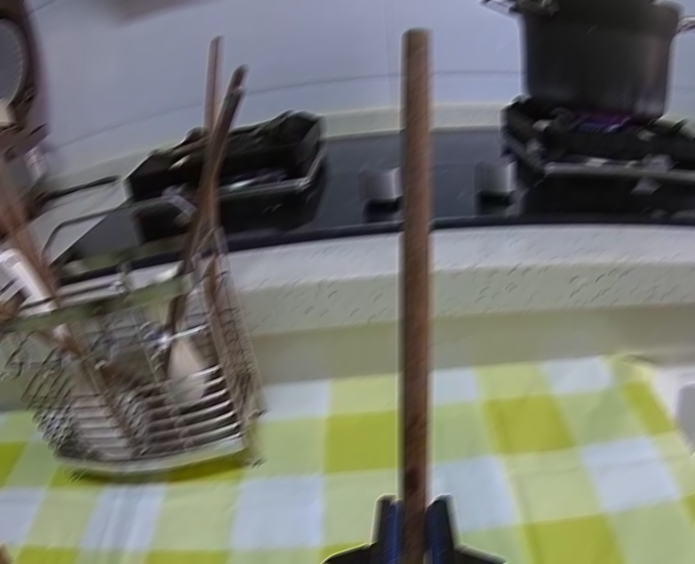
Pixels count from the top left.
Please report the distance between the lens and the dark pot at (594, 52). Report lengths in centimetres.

Around 48 cm.

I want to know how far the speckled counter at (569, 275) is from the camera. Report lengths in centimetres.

It's 34 cm away.

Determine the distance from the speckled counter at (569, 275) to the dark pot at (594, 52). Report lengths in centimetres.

~32 cm

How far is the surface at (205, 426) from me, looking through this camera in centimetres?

Roughly 31 cm from the viewpoint.

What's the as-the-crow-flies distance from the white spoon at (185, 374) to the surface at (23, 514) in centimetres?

Straight line: 20 cm.

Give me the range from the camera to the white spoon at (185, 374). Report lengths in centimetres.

Close to 29 cm.

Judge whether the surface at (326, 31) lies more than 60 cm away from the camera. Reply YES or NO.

YES

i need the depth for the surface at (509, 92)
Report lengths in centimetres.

It's about 85 cm away.

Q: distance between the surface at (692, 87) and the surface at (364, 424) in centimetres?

95 cm

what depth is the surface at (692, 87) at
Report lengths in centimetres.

It's about 80 cm away.

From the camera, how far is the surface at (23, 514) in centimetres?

I'd estimate 31 cm.

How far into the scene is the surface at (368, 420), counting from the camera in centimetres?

Somewhere near 36 cm.

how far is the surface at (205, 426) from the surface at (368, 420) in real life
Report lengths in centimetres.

approx 12 cm

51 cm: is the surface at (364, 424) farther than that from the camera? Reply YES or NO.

NO

